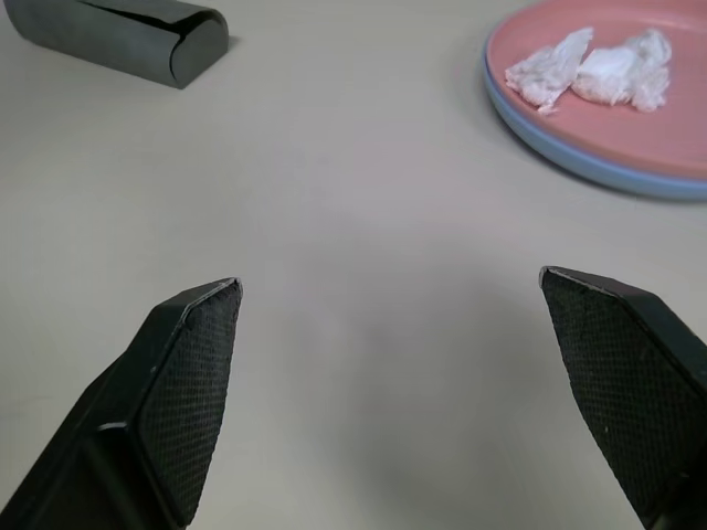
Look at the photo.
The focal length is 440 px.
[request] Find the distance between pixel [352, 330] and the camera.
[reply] 18.2 cm
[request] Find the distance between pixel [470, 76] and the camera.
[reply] 29.8 cm
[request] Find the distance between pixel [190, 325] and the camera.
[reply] 7.2 cm
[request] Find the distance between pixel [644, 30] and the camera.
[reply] 29.6 cm
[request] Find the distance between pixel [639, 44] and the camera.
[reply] 25.9 cm
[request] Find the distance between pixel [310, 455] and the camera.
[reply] 15.0 cm
